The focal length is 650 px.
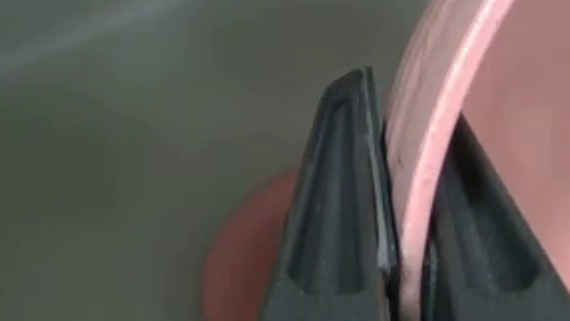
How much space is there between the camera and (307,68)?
1.695ft

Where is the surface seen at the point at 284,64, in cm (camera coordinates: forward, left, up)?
(52.6, 0.1, 7.7)

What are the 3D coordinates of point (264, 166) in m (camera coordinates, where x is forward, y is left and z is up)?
(0.434, 0.014, -0.004)

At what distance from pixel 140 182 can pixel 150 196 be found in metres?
0.02

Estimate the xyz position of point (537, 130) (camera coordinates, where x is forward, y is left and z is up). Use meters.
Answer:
(0.132, -0.052, 0.006)

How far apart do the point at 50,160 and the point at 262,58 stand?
7.14 inches

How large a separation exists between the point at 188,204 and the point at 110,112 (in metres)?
0.13

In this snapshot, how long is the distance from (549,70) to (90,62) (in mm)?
484

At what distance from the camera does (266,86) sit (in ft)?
1.67

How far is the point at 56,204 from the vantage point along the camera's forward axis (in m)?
0.43

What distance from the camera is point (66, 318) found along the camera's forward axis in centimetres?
35.9

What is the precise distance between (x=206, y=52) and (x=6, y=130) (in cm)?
16.4

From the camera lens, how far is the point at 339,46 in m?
0.54

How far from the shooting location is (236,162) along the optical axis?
1.449 feet

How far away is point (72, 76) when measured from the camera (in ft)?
1.78

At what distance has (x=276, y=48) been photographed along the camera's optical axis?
547mm

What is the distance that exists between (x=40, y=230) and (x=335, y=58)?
251 millimetres

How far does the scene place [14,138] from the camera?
0.49m

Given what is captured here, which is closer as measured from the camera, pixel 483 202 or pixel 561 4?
pixel 483 202
